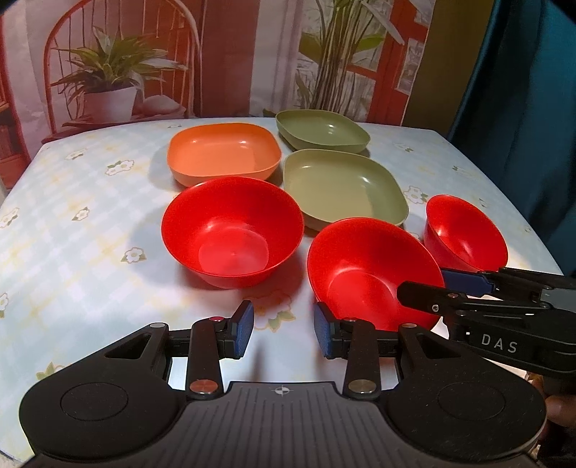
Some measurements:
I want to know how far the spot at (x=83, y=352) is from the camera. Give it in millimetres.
154
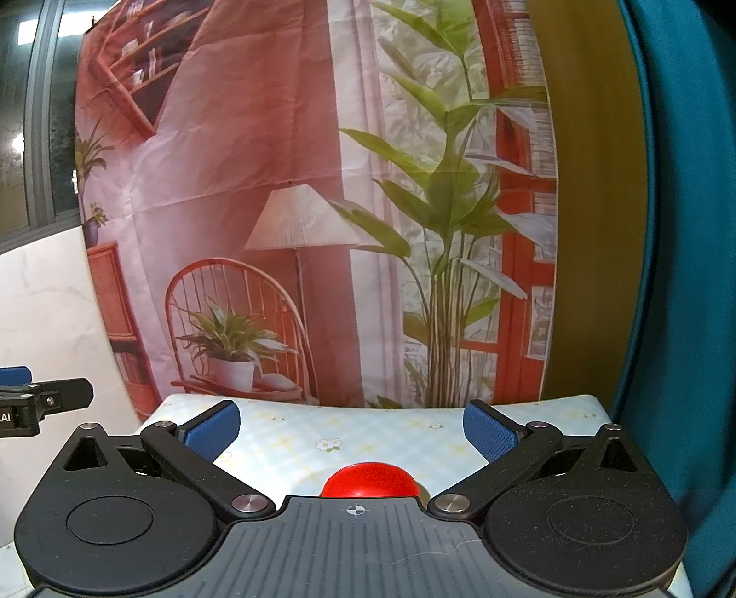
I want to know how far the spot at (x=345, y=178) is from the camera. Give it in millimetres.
605
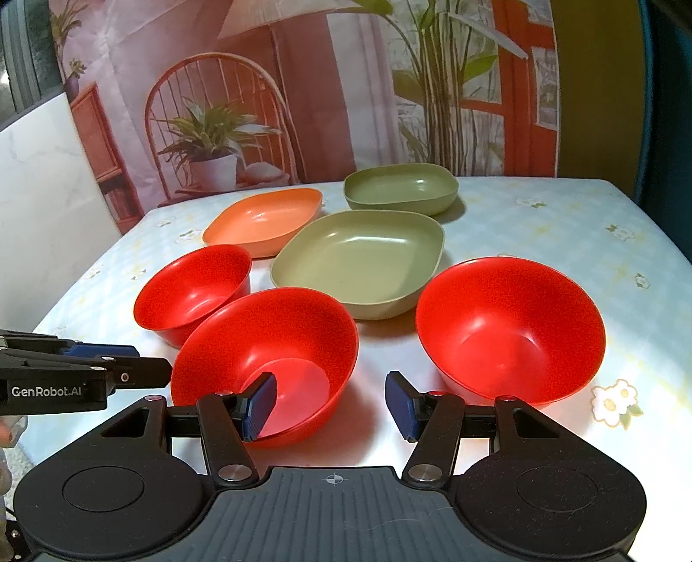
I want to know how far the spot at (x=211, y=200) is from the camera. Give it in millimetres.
588
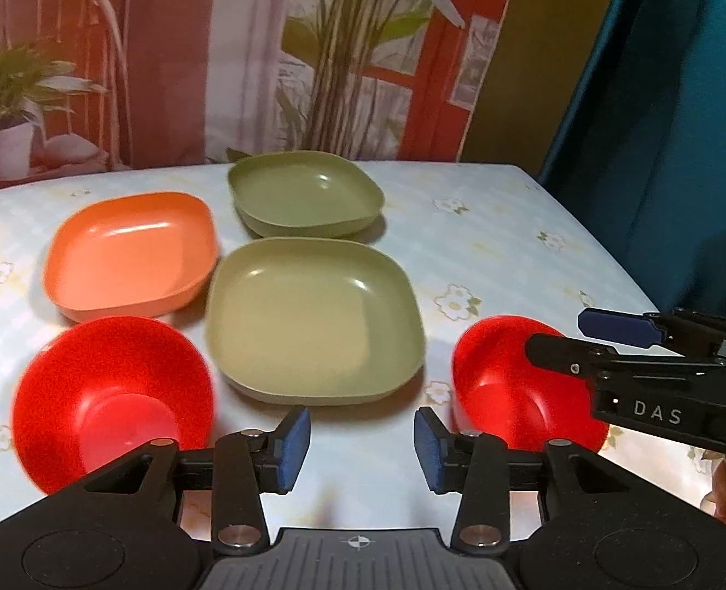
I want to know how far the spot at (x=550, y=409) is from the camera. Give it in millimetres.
243
